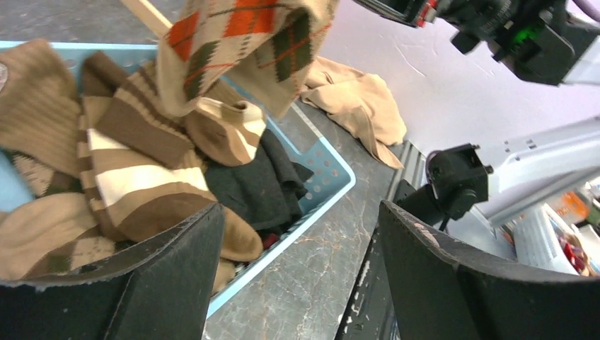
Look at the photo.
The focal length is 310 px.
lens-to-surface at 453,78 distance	68 cm
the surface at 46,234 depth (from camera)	20 cm
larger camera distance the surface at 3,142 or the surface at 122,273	the surface at 3,142
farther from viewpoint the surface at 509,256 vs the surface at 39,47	the surface at 509,256
